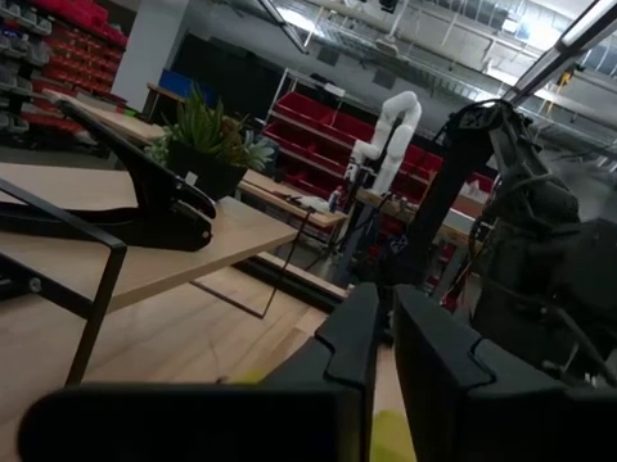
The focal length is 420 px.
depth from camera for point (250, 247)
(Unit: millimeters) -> roughly 462 millimeters
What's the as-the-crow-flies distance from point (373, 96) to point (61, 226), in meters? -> roughly 4.499 meters
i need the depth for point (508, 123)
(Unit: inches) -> roughly 21.3 inches
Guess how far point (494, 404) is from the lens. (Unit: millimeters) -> roughly 49 millimeters
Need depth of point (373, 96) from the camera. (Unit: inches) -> roughly 175.5 inches
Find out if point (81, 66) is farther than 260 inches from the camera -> no
